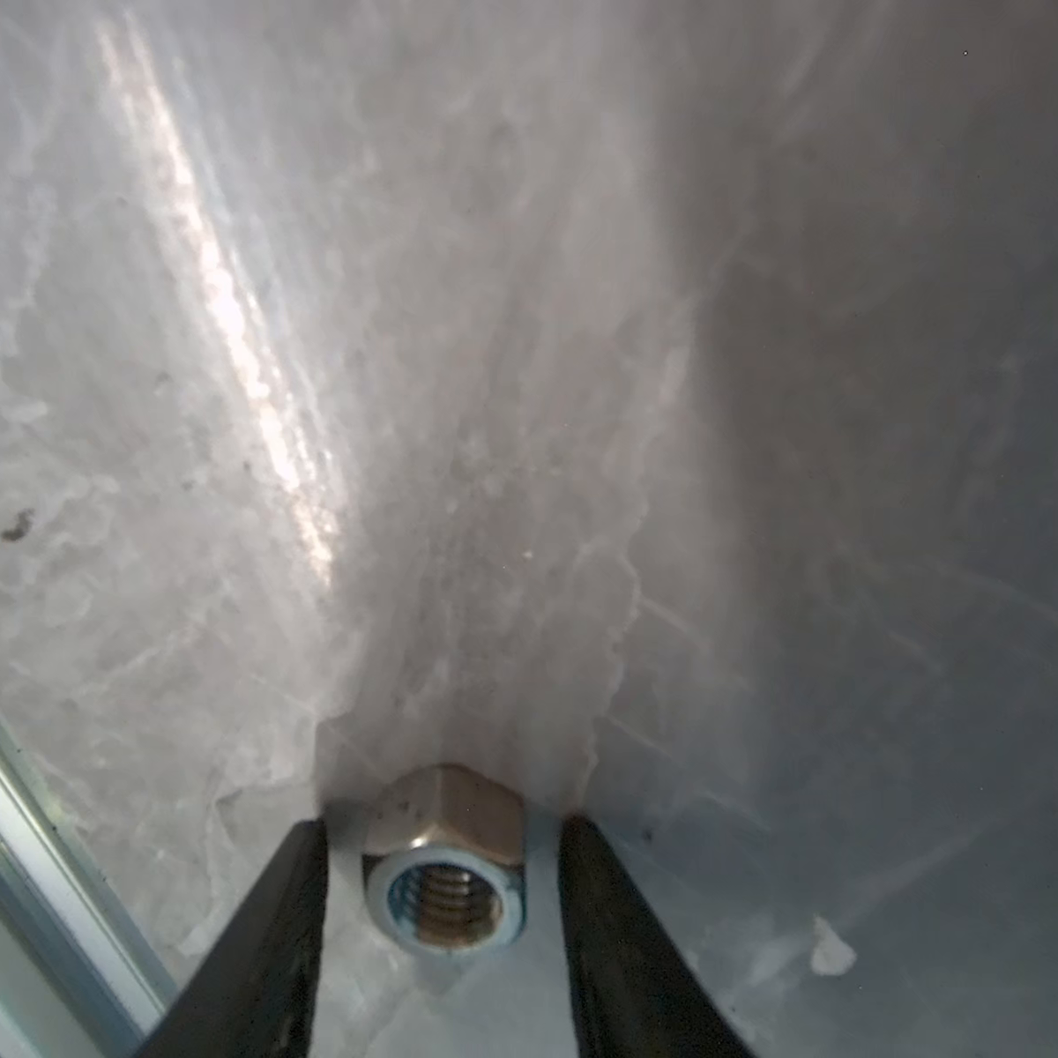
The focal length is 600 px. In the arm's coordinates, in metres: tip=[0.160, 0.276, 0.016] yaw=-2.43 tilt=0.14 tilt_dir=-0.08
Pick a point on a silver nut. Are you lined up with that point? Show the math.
Silver nut: pixel (446, 882)
Spot straight below the gripper: (434, 851)
Error right in the picture ≈ 0.003 m
Error up in the picture ≈ 0.000 m
Picture right, in the arm's axes = (cos(yaw), sin(yaw)) = (cos(-2.43), sin(-2.43)) = (-0.757, -0.653)
Picture up, in the arm's axes = (-sin(yaw), cos(yaw)) = (0.653, -0.757)
Move = error right * picture right + error up * picture up = 0.003 * (-0.757, -0.653) + 0.000 * (0.653, -0.757) = (-0.002, -0.002) m
Target = tip + move = (0.160, 0.276) + (-0.002, -0.002) = (0.158, 0.274) m
Length of the move = sqrt((-0.002)^2 + (-0.002)^2) = 0.003 m
Lined up (within 0.02 m)? 0.003 < 0.02, so yes
